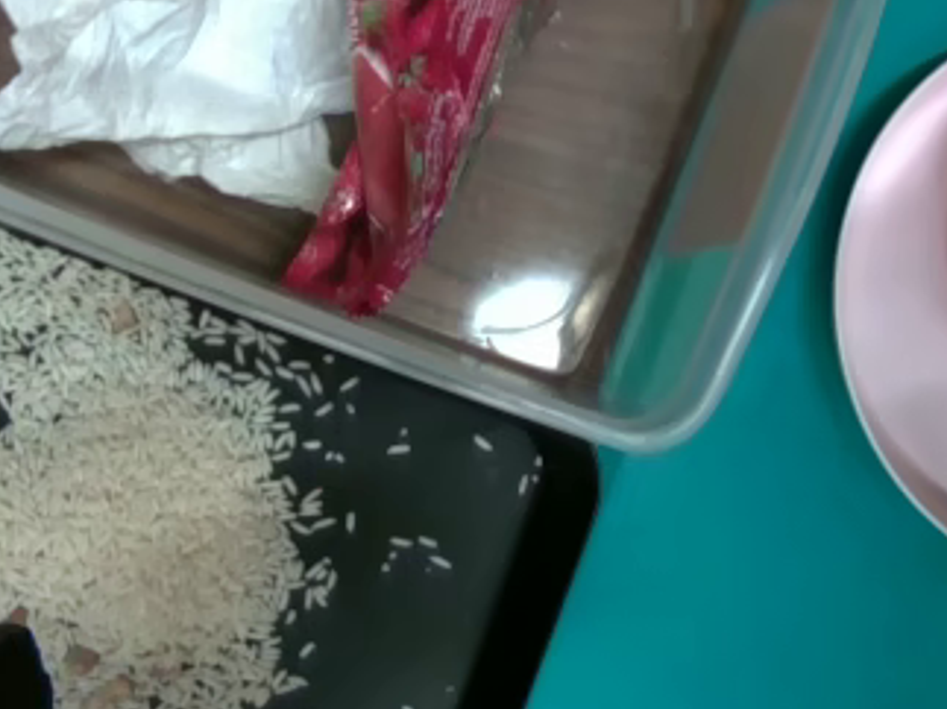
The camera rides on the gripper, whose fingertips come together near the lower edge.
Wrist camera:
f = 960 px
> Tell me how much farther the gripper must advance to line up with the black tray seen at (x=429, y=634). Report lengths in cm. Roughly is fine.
16
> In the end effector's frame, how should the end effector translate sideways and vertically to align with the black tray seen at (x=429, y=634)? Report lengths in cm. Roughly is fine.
left: 2 / down: 14
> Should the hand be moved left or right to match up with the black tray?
left
